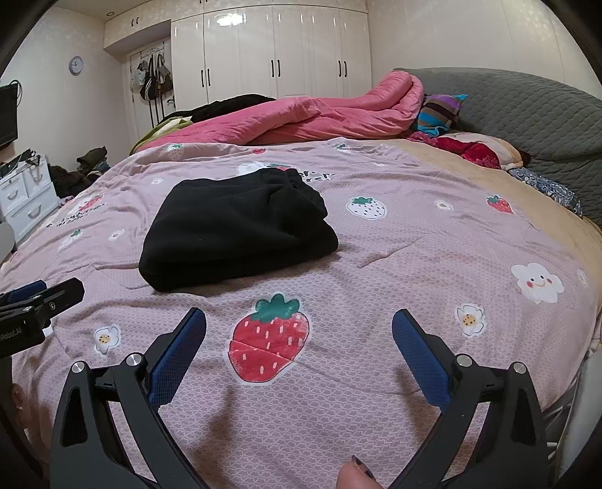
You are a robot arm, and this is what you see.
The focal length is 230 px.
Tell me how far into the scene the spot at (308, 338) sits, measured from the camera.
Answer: 14.7 cm
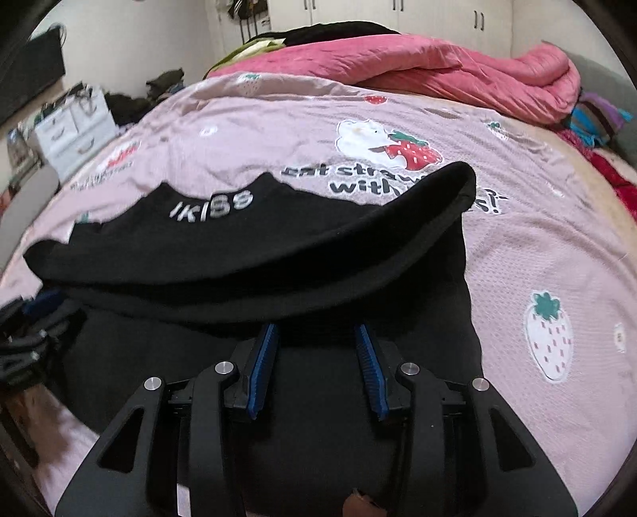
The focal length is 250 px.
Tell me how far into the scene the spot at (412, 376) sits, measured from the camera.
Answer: 7.2 cm
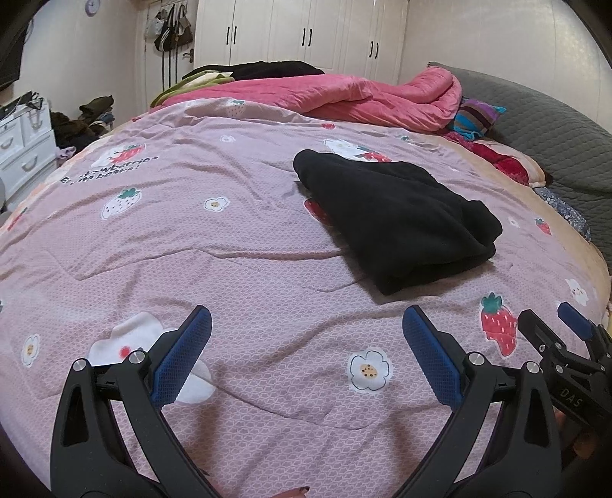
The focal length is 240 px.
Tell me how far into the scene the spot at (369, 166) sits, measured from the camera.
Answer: 33.3 cm
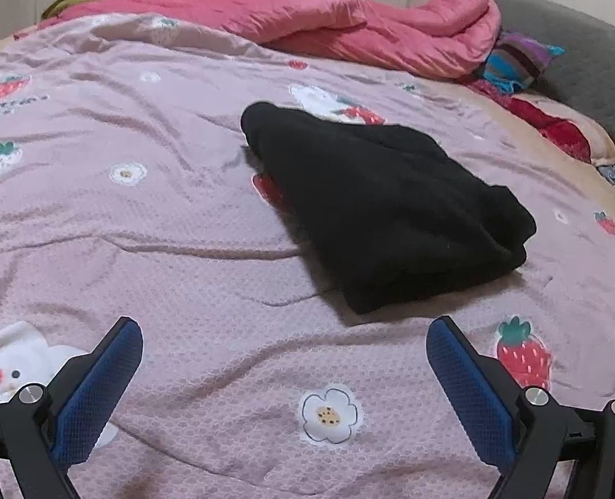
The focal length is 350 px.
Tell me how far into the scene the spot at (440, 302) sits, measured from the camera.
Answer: 24.6 cm
